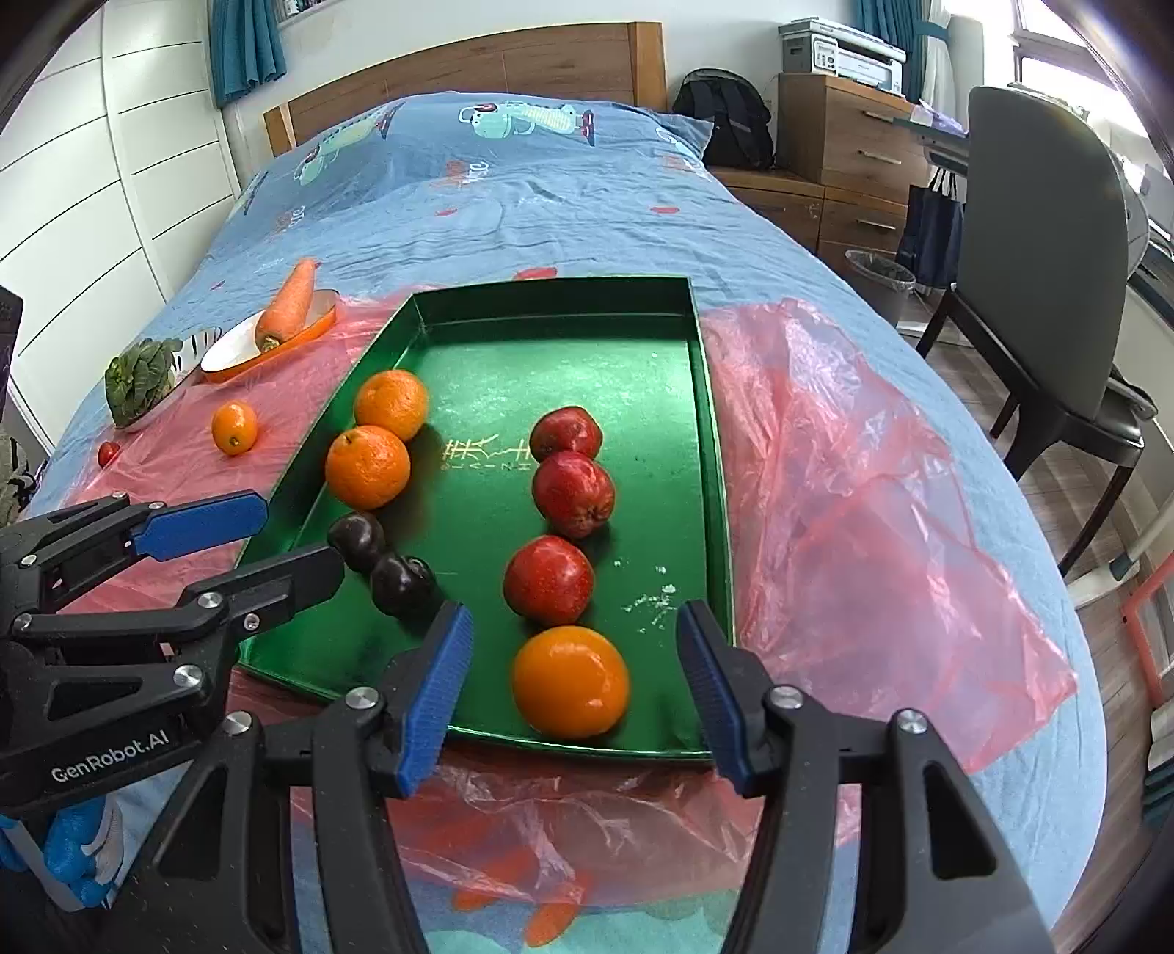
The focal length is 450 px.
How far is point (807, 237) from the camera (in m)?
1.198
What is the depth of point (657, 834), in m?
0.099
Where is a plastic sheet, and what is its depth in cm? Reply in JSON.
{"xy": [866, 591], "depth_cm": 13.9}
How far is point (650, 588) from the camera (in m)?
0.178
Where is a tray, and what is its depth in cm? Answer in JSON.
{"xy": [499, 356], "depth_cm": 29.7}
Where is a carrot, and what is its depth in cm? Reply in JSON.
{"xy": [283, 319], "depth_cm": 34.6}
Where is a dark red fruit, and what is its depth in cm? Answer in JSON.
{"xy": [548, 584], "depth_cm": 15.6}
